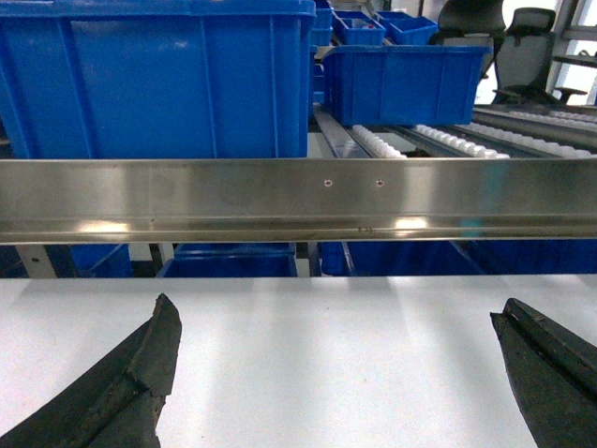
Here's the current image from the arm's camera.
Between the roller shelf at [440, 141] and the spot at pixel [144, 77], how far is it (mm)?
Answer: ~574 millimetres
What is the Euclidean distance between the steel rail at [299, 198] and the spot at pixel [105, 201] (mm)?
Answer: Around 215 millimetres, point to point.
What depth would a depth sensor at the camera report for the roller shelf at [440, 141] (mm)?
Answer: Somewhere near 759 millimetres.
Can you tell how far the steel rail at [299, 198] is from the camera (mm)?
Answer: I'd estimate 428 millimetres.
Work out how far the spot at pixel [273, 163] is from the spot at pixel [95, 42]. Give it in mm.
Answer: About 207 millimetres, straight-line.
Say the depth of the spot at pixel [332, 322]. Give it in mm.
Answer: Maybe 454 millimetres.
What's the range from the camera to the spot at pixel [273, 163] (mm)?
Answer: Close to 408 millimetres.
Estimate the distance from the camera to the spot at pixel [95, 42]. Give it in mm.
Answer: The camera is 378 millimetres from the spot at pixel [95, 42].
